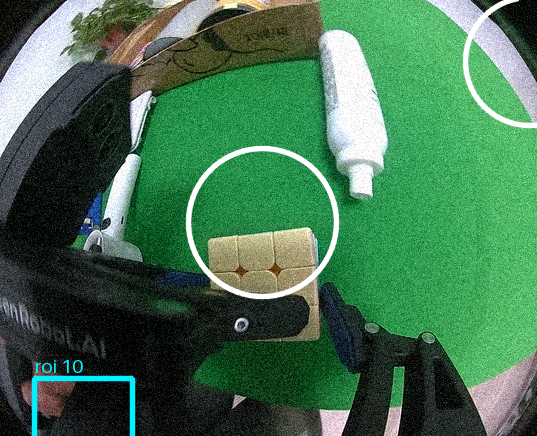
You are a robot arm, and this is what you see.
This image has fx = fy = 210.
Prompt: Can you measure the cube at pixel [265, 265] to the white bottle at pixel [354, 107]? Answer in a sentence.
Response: The 3D distance between the cube at pixel [265, 265] and the white bottle at pixel [354, 107] comes to 12.5cm.

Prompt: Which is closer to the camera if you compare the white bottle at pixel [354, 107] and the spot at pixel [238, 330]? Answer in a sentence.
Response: Between the white bottle at pixel [354, 107] and the spot at pixel [238, 330], the one more in the foreground is the spot at pixel [238, 330].

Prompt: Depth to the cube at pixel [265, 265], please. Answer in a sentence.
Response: The picture puts the cube at pixel [265, 265] at a depth of 11.2cm.

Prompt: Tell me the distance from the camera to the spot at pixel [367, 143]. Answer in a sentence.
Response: The camera is separated from the spot at pixel [367, 143] by 11.7cm.

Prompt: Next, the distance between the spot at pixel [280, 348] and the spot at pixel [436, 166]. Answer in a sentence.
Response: Measured point to point, the spot at pixel [280, 348] and the spot at pixel [436, 166] are 18.8cm apart.

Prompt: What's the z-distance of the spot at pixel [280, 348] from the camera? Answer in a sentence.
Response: Seen from the camera, the spot at pixel [280, 348] lies at a depth of 14.2cm.

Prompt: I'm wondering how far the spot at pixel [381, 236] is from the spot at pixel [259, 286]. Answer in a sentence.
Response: The distance separating the spot at pixel [259, 286] and the spot at pixel [381, 236] is roughly 8.8cm.

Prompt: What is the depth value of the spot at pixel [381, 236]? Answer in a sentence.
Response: The spot at pixel [381, 236] has a depth from the camera of 12.7cm.

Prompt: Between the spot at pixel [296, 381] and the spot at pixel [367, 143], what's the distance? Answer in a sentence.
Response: The Euclidean distance from the spot at pixel [296, 381] to the spot at pixel [367, 143] measures 18.3cm.

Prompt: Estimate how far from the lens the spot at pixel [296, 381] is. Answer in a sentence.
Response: The picture puts the spot at pixel [296, 381] at a depth of 13.3cm.

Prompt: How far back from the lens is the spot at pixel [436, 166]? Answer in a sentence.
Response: From where the picture was taken, the spot at pixel [436, 166] is about 11.7cm away.

